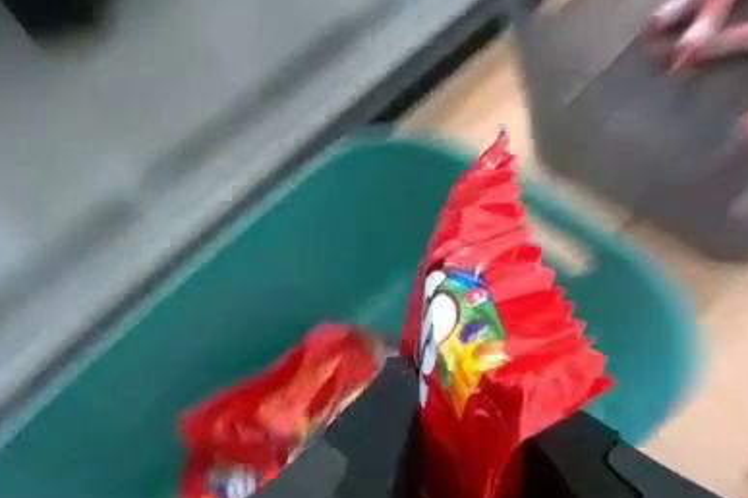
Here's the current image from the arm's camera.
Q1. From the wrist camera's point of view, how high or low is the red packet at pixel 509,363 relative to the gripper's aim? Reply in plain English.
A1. Approximately 0.019 m up.

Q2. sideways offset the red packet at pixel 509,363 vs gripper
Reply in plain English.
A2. I'd say 0.004 m right.

